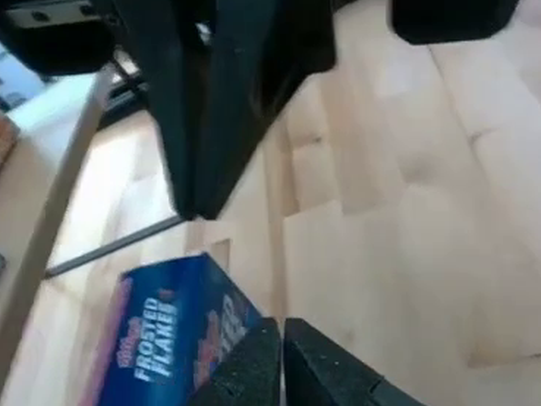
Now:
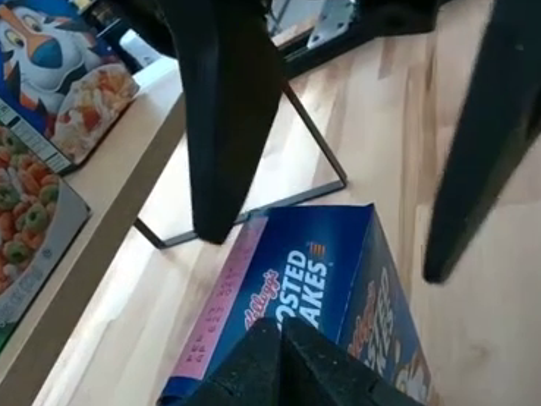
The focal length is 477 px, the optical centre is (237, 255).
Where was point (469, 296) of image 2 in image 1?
[333, 291]
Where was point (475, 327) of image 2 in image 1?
[341, 315]
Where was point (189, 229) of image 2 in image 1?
[78, 252]
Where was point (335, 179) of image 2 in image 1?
hidden
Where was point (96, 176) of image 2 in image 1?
out of view
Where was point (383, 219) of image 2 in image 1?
[257, 232]
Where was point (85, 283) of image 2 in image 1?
[14, 328]
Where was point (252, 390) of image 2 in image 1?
on the gripper
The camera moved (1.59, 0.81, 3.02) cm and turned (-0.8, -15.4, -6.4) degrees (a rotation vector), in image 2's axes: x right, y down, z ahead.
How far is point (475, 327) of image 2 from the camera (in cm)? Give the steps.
Same point in image 1: (341, 315)
Lens distortion: small
Corrected for the turn = (341, 315) rotated by (0.8, 15.4, 6.4) degrees = (479, 334)
Parallax in y = 334 - 327 = 7 px, too small to triangulate
Depth: about 21.9 cm
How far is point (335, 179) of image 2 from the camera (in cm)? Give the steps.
Same point in image 1: hidden, so can't triangulate
Depth: about 36.7 cm
